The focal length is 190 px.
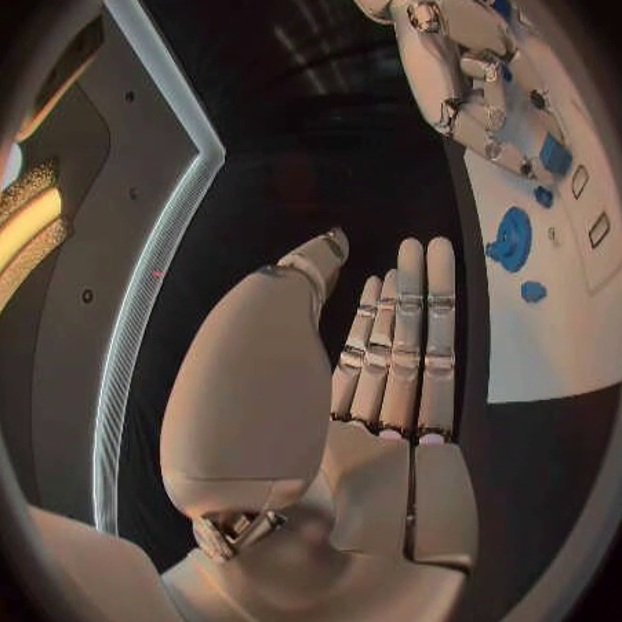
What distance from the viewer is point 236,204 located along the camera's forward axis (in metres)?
1.125

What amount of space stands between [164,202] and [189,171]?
13.87 inches

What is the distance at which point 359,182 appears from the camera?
87.5 cm

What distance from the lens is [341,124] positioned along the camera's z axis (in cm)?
108.3

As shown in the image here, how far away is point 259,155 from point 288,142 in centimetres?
25.6

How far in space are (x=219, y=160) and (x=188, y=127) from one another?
0.437 m

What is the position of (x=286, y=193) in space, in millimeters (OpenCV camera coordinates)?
(-146, -550, 1008)

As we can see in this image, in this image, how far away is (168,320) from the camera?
95.4 cm

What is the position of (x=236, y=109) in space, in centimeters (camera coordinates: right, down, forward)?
(-68.3, -147.4, 124.2)

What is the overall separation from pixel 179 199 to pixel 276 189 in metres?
0.884

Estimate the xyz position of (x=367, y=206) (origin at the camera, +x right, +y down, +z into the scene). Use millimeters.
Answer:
(269, -401, 814)

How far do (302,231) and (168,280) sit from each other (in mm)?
987

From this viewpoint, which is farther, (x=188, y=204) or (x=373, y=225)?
(x=188, y=204)

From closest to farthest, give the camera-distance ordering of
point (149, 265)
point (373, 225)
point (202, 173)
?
point (373, 225) → point (149, 265) → point (202, 173)

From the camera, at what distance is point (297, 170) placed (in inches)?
41.53

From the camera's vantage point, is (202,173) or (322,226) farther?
(202,173)

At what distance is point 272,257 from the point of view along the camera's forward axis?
34.71 inches

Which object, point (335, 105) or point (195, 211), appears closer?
point (335, 105)

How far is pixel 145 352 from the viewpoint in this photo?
927mm

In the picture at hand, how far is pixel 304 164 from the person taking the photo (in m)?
1.055

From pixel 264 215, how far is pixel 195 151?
3.859ft

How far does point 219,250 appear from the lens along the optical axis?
1.015 m

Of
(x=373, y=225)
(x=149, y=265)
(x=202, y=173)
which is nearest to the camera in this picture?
(x=373, y=225)
